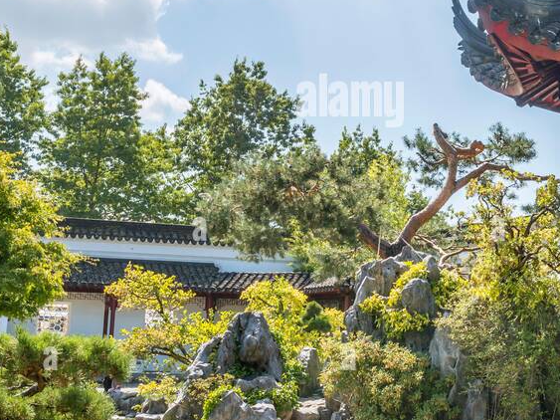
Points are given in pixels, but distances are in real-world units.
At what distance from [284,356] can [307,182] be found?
387 cm

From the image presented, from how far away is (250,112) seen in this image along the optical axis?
121 feet

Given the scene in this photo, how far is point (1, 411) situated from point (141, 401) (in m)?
7.79

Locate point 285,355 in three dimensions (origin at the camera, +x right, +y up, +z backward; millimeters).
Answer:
(105, -2114, -13156)

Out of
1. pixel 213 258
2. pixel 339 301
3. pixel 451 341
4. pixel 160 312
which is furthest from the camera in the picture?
pixel 213 258

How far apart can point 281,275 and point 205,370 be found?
37.6ft

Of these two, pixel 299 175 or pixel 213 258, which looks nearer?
pixel 299 175

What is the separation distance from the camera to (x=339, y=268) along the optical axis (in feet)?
53.8

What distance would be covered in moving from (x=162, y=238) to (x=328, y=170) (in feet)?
35.5

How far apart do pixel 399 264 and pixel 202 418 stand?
10.6 ft

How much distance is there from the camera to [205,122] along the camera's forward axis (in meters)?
37.1

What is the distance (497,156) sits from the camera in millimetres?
16752

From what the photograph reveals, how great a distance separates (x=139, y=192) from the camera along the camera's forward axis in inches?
1404

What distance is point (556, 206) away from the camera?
33.7 ft

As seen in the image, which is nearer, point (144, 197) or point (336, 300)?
point (336, 300)

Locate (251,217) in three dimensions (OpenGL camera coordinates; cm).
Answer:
(-52, -13, -1665)

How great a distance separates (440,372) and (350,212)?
5777 mm

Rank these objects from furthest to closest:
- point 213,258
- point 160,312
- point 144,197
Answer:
point 144,197
point 213,258
point 160,312

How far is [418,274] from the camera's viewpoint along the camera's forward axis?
1102 centimetres

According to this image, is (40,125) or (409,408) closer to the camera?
(409,408)

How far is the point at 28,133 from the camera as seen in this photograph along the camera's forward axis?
121ft

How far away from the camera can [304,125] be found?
37.1m

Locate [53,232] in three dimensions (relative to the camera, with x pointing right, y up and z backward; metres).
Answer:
(-3.23, -0.30, -13.06)
